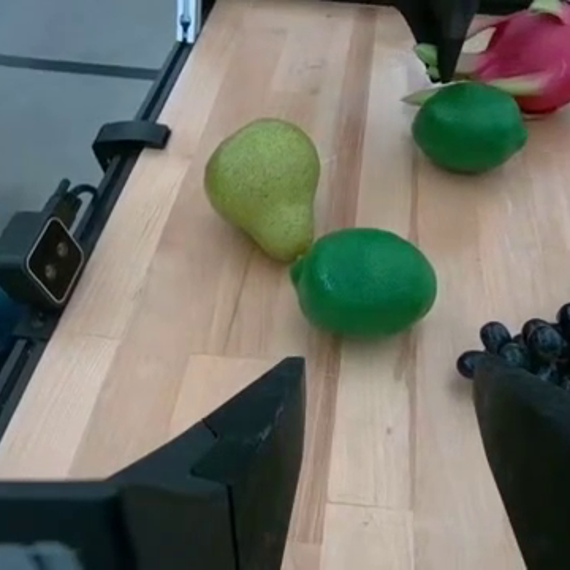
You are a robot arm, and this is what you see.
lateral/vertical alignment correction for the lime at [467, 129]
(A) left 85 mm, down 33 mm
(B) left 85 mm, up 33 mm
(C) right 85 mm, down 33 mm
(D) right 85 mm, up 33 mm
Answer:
(D)
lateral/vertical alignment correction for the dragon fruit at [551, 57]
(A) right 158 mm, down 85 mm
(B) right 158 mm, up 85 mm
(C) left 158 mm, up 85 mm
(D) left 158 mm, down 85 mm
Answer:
(B)
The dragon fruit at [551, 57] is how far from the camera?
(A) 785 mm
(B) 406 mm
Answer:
(B)
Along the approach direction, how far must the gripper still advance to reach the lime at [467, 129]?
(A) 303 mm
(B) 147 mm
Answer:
(A)
